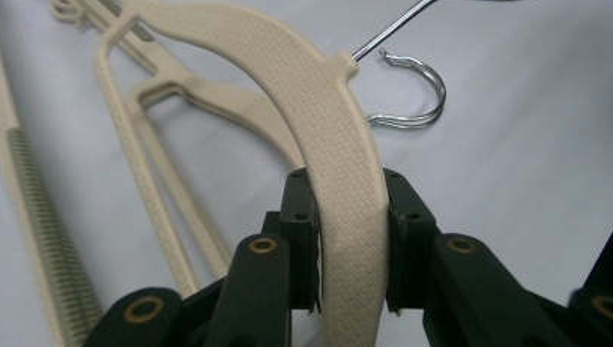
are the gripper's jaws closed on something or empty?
they're closed around a beige plastic piece.
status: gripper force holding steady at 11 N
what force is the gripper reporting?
11 N
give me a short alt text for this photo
a black gripper grasping a beige plastic clothes hanger with metal hooks on a pale surface.
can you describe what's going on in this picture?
a black robotic gripper is holding a beige textured plastic hanger over a plain whitish surface. more beige hanger parts lie behind it and along the left side, and there are shiny metal hooks near the top.
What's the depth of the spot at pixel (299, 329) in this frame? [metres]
~0.122 m
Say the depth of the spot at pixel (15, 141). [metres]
~0.151 m
